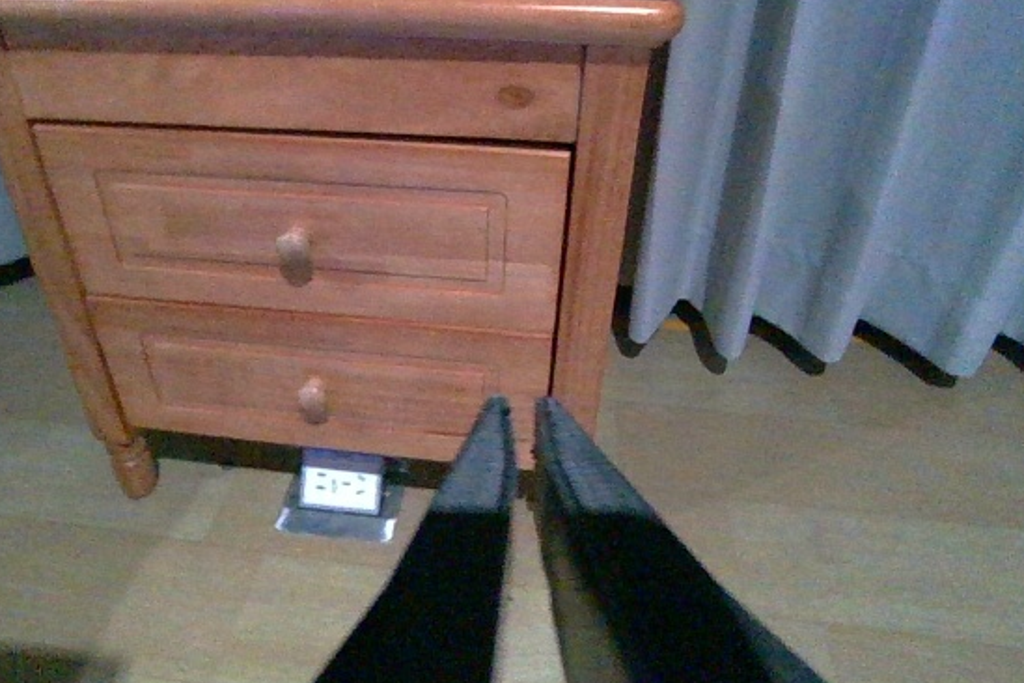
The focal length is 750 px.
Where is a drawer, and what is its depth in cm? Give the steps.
Pixel: (437, 234)
Edges: (61, 214), (560, 242)
Size in the image = √((560 − 61)² + (242 − 214)²) = 500 px
Real size ≈ 37.9 cm
Distance from the camera = focal length × real size / size in the image = 750 × 37.9 / 500 = 56.9 cm
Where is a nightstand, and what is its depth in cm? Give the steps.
Pixel: (316, 174)
Edges: (19, 214), (631, 167)
Size in the image = √((631 − 19)² + (214 − 167)²) = 614 px
Real size ≈ 45.9 cm
Distance from the camera = focal length × real size / size in the image = 750 × 45.9 / 614 = 56.1 cm
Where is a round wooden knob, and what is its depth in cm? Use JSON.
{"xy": [295, 258], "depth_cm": 54.5}
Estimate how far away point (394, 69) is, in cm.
46.6
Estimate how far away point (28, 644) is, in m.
0.62
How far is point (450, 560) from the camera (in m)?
0.07
